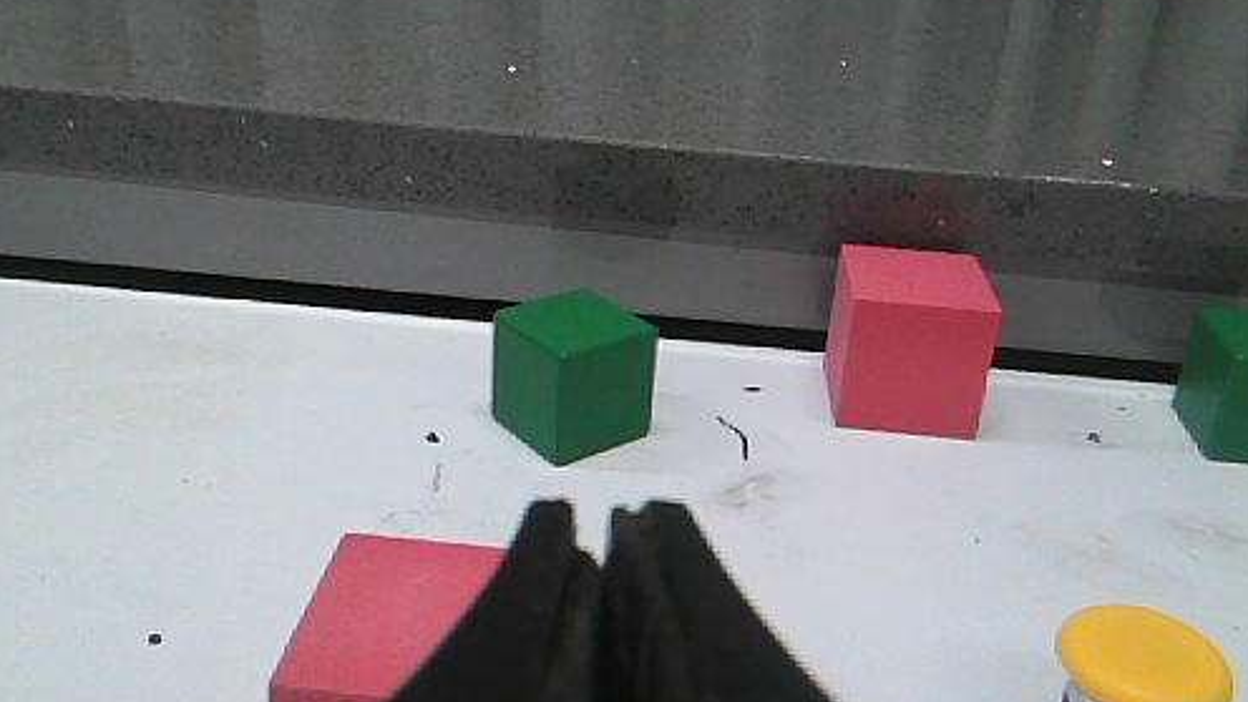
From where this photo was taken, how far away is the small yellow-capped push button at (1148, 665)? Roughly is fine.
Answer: Roughly 29 cm from the viewpoint.
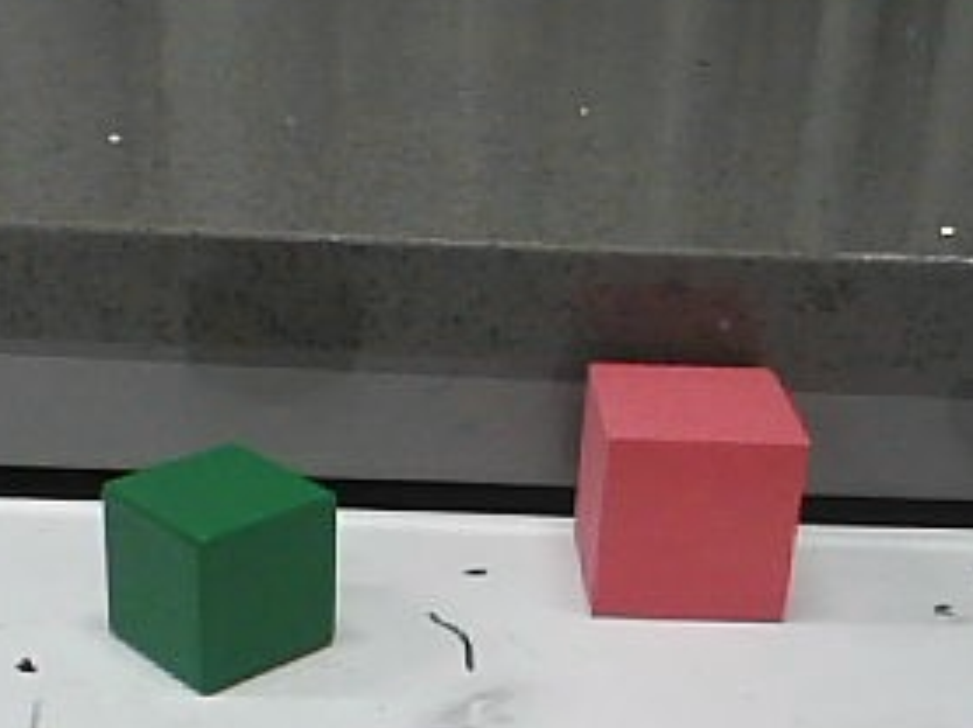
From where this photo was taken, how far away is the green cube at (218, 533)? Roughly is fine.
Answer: Roughly 47 cm from the viewpoint.
